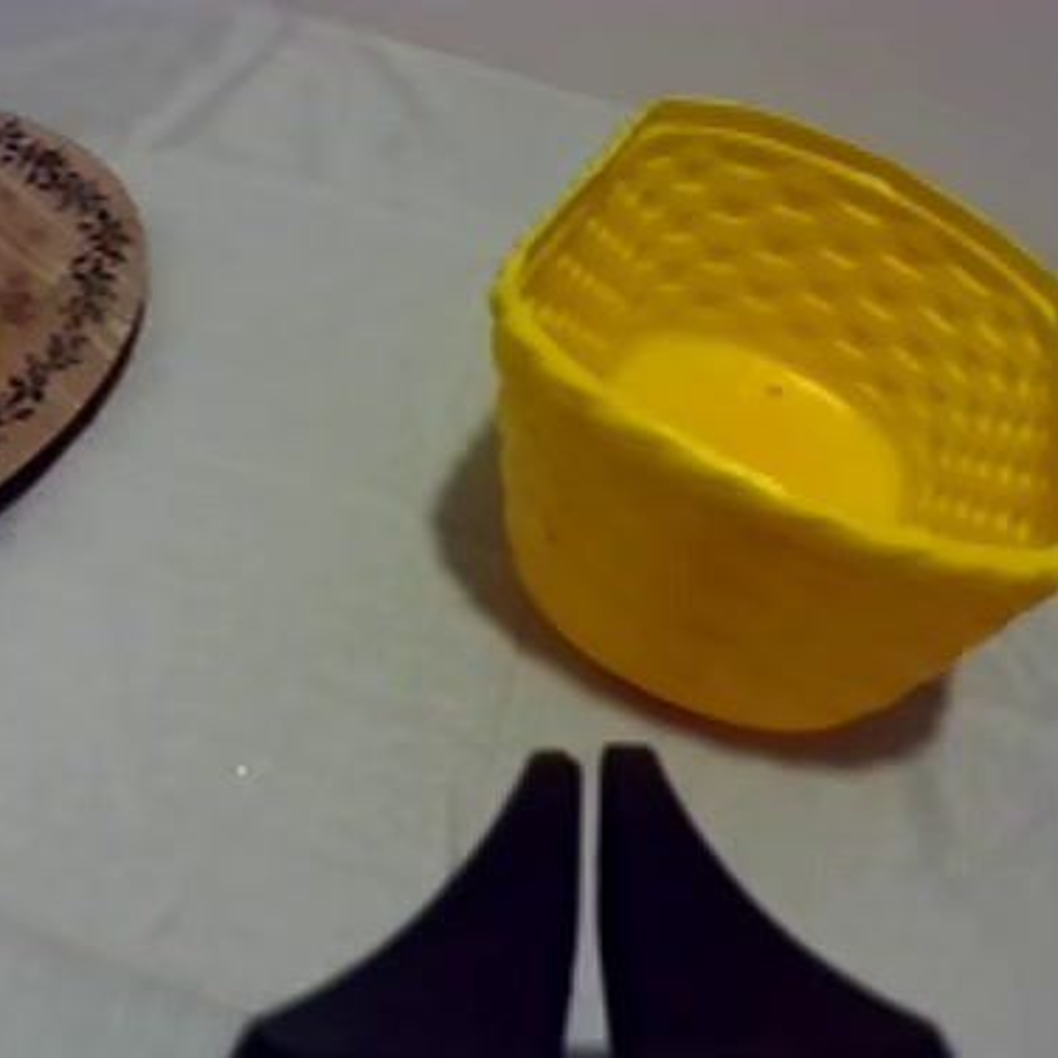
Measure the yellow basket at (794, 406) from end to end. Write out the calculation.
Actual size ≈ 16.8 cm
Edge pixels: (532, 234), (1011, 617)
Apparent size = √((1011 - 532)² + (617 - 234)²) = 613 px
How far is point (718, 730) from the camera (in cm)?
33.0
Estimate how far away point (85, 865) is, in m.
0.239
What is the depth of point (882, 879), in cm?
30.9
